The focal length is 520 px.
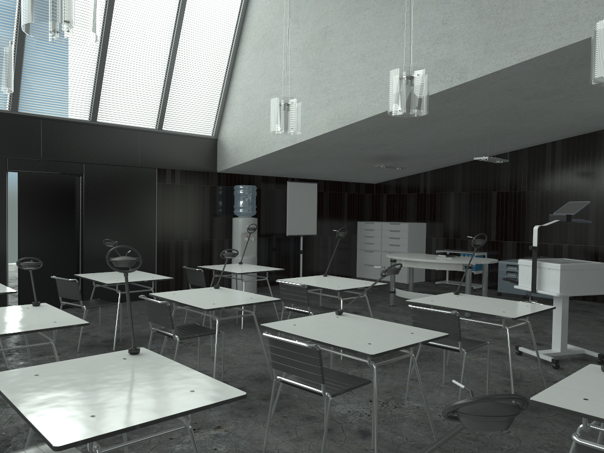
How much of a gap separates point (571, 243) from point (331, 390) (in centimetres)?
697

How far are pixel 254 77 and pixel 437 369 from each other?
17.0 feet

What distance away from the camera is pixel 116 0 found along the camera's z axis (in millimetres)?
6862

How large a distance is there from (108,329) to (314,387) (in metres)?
3.82

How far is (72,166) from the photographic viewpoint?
7.06m

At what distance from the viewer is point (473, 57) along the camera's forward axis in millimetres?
5243

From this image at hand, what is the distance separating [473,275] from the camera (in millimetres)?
9629

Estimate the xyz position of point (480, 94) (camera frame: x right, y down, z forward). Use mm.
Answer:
(1953, -1449, 5724)

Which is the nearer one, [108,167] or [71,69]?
[71,69]

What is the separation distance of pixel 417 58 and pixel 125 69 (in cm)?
402

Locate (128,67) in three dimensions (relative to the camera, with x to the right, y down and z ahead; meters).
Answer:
(-2.41, -2.21, 7.28)

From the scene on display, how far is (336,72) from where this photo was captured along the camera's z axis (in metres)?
6.64

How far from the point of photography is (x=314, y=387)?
282cm

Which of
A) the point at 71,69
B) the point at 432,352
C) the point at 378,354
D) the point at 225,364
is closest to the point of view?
the point at 378,354

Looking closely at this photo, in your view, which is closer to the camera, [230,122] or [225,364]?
[225,364]

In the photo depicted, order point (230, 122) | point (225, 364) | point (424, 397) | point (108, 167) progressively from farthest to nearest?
point (230, 122) → point (108, 167) → point (225, 364) → point (424, 397)

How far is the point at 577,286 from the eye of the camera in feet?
15.1

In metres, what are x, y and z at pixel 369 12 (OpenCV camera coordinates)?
(0.81, -2.56, 6.27)

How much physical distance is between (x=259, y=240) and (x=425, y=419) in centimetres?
606

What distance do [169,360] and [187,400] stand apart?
551 millimetres

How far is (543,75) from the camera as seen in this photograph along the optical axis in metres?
5.31

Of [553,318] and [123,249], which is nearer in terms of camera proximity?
[553,318]

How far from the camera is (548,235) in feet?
28.3
